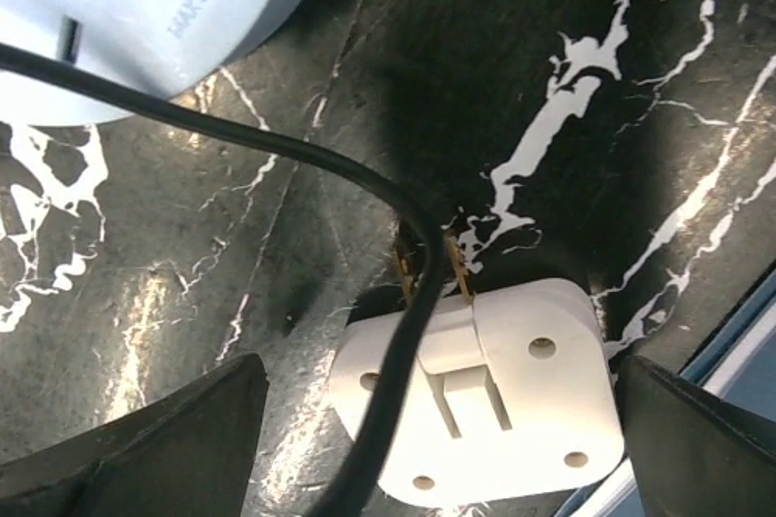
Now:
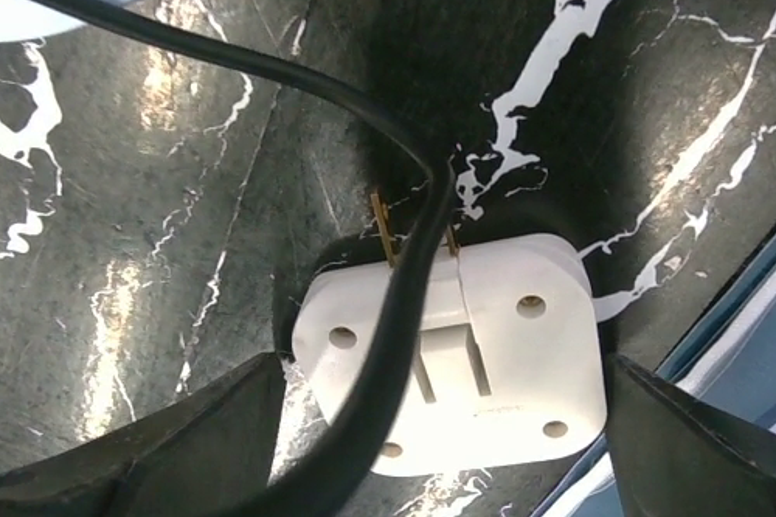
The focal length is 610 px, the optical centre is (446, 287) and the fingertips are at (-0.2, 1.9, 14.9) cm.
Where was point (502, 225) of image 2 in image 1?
[514, 273]
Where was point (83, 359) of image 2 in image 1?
[114, 386]
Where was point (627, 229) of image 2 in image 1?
[615, 285]
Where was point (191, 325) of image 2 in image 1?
[214, 359]
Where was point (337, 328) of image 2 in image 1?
[367, 373]
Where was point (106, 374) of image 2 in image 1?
[134, 400]
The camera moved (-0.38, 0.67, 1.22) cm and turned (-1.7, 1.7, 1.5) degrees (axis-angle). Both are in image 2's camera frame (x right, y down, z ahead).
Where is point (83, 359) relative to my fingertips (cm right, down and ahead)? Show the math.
Same point in image 1: (114, 386)
Lens distortion: small
Corrected for the turn = (114, 386) rotated by (1.7, -1.7, -1.5) degrees = (94, 378)
Disparity in y = 378 - 359 = 19 px
Pixels from centre = 378 - 287 = 91 px
Depth = (focal length * move down - pixels from centre * move ahead) / disparity = (610 * 0.67 - 91 * 1.22) / 19 = (408.7 - 111.02) / 19 = 297.68 / 19 = 15.7 cm
Right of the camera ~ -9.5 cm
Down from the camera ~ 1.9 cm
Offset = (right, down, depth) - fingertips = (-9.5, 1.9, 15.7) - (-0.2, 1.9, 14.9) = (-9.3, 0.0, 0.8) cm
Between the fingers? no
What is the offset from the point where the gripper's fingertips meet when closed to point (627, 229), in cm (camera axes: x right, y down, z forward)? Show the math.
Same point in image 1: (615, 285)
Lens distortion: small
Corrected for the turn = (615, 285) rotated by (1.7, -1.7, -1.5) degrees = (595, 263)
Disparity in y = 263 - 229 = 34 px
Pixels from centre = 263 - 287 = -24 px
Depth = (focal length * move down - pixels from centre * move ahead) / disparity = (610 * 0.67 - (-24) * 1.22) / 34 = (408.7 - (-29.28)) / 34 = 437.98 / 34 = 12.9 cm
Right of the camera = (x - centre x) * depth / focal length = (627 - 446) * 12.9 / 610 = 3.8 cm
Down from the camera = (y - centre y) * depth / focal length = (229 - 287) * 12.9 / 610 = -1.2 cm
Offset = (right, down, depth) - fingertips = (3.8, -1.2, 12.9) - (-0.2, 1.9, 14.9) = (4.0, -3.1, -2.0) cm
Between the fingers? no
